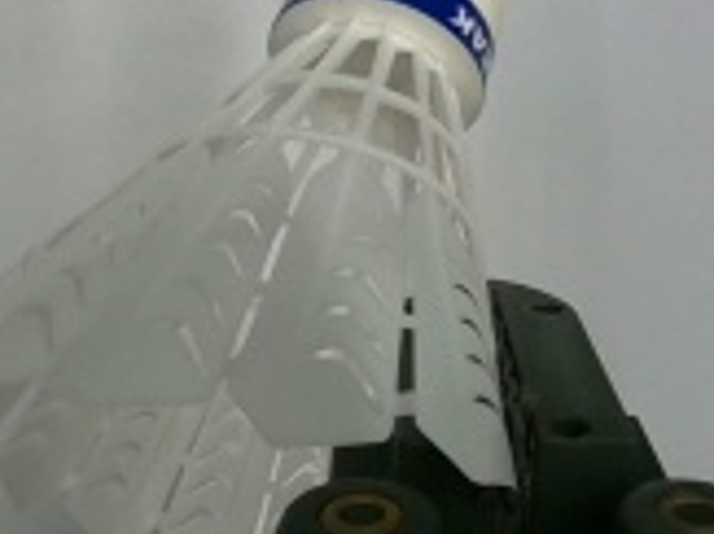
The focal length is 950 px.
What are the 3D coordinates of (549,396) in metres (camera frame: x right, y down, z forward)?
(0.019, 0.013, 0.091)

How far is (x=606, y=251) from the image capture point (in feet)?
0.731

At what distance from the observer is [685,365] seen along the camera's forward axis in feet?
0.726

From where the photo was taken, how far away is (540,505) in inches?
3.15

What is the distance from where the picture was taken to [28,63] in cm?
21.6

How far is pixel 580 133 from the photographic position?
225 mm

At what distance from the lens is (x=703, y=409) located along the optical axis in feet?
0.724

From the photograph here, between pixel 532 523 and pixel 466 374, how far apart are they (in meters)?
0.018

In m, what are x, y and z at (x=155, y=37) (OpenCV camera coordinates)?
(-0.045, -0.051, 0.219)

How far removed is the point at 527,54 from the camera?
0.226 m

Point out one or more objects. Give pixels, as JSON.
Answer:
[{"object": "white shuttlecock", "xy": [278, 299]}]

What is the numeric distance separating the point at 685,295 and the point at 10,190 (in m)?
0.156

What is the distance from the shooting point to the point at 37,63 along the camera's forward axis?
0.710 ft

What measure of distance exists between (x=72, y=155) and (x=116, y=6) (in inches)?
1.39

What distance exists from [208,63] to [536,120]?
7.7cm
